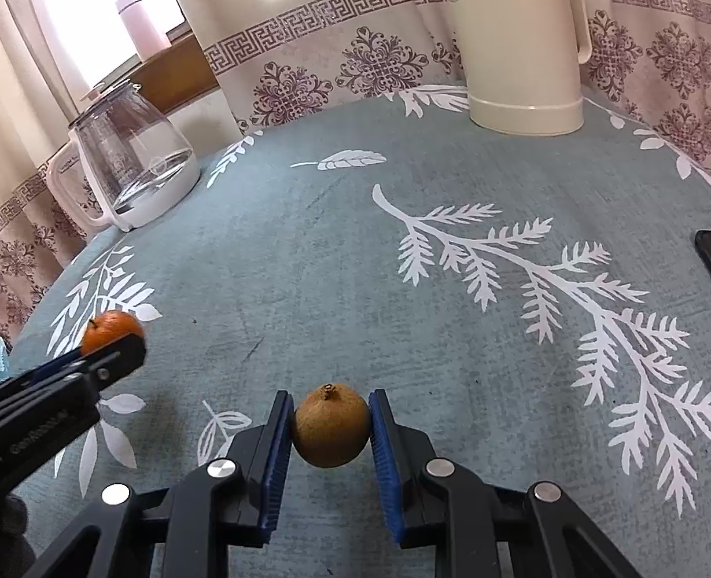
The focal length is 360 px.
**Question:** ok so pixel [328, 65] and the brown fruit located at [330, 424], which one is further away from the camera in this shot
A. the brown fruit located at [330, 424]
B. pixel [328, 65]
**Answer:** B. pixel [328, 65]

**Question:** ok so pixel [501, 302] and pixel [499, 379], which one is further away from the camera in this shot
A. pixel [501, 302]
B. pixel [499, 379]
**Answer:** A. pixel [501, 302]

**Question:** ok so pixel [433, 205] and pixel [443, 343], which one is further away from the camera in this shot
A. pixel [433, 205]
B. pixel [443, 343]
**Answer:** A. pixel [433, 205]

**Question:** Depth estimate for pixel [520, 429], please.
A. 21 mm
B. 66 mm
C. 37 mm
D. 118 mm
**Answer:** D. 118 mm

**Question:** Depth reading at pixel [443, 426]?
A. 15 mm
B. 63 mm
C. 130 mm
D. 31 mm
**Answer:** C. 130 mm

